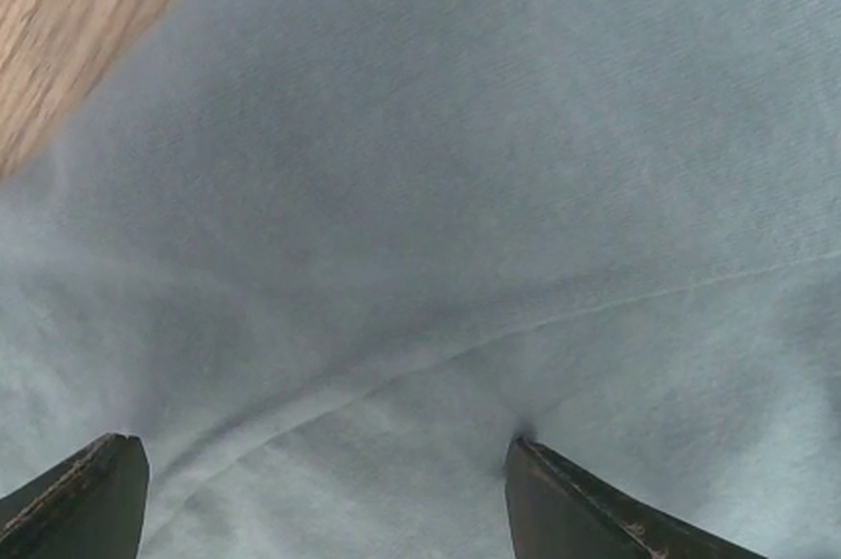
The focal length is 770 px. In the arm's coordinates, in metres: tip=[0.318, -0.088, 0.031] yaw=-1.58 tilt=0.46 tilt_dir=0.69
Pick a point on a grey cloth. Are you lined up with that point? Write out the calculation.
Grey cloth: at (467, 171)
Going straight down, the gripper lands at: (337, 429)
Error right in the image ≈ 0.021 m
Error up in the image ≈ 0.056 m
Image right, in the arm's axes = (cos(yaw), sin(yaw)) = (cos(-1.58), sin(-1.58)) = (-0.009, -1.000)
Image up, in the arm's axes = (-sin(yaw), cos(yaw)) = (1.000, -0.009)
Move = error right * image right + error up * image up = 0.021 * (-0.009, -1.000) + 0.056 * (1.000, -0.009) = (0.056, -0.022) m
New position = tip + move = (0.318, -0.088) + (0.056, -0.022) = (0.374, -0.110) m
Length of the move = sqrt(0.056^2 + (-0.022)^2) = 0.060 m
Lined up (within 0.02 m)? 0.060 >= 0.02, so no
